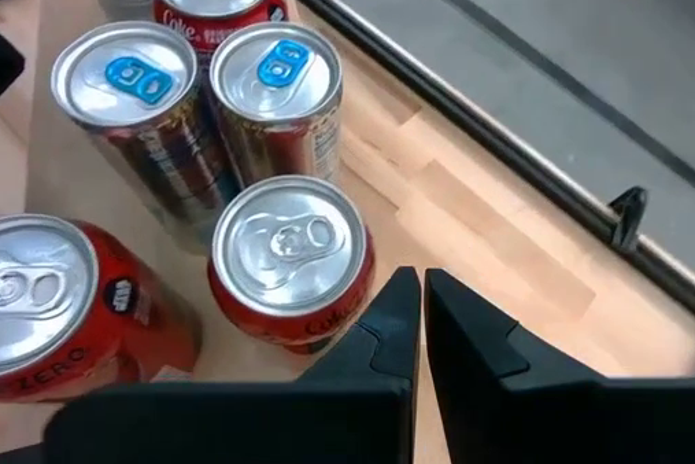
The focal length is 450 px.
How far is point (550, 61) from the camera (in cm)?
176.7
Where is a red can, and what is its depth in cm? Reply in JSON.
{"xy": [209, 3], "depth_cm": 20.7}
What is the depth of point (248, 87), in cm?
17.5
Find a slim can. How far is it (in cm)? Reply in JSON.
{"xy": [276, 66], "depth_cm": 18.1}
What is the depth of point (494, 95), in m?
1.672
